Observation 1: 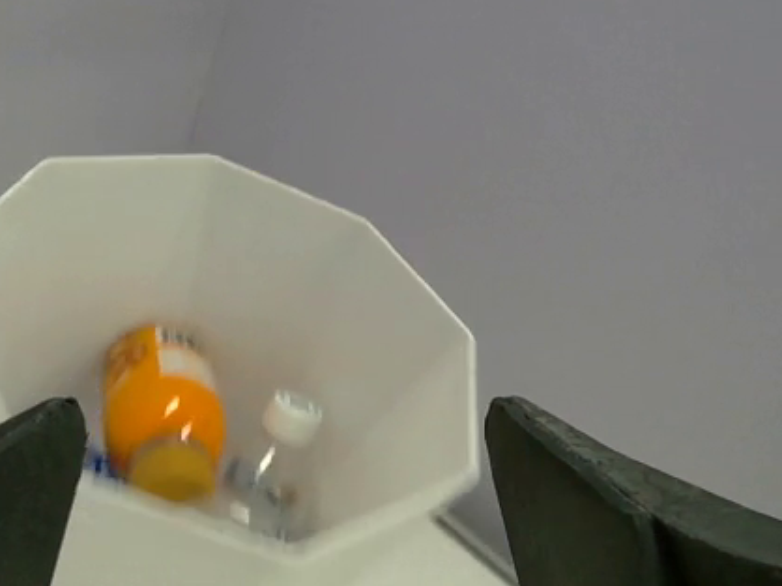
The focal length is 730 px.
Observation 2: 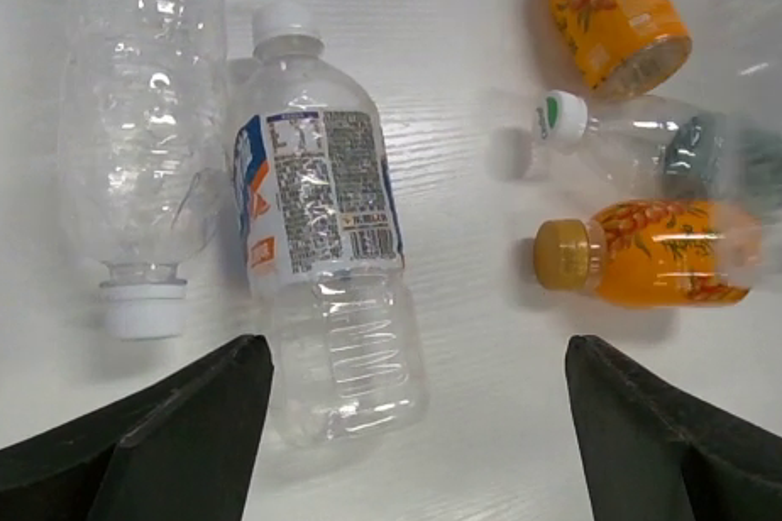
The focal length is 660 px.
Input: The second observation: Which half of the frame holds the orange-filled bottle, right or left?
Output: Right.
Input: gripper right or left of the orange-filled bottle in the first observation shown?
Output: Right.
